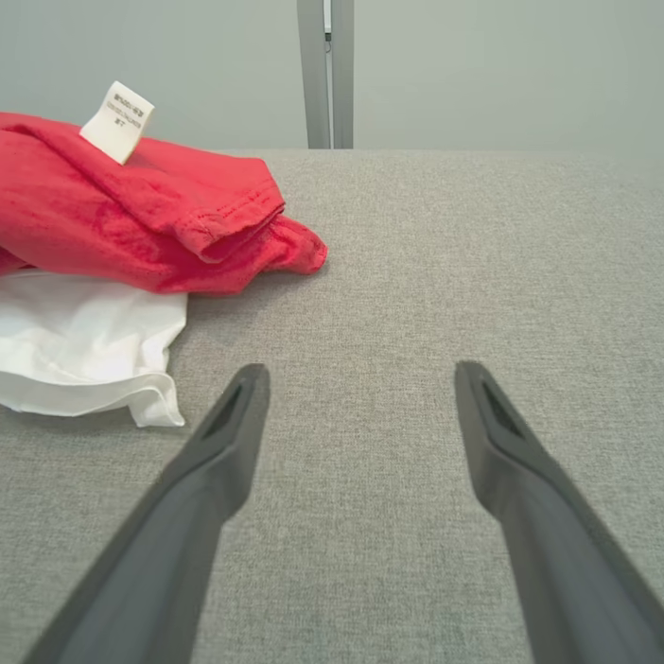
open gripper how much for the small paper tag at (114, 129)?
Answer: About 2.4 cm
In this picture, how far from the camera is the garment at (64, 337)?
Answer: About 21.1 cm
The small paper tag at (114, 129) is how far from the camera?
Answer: About 21.8 cm
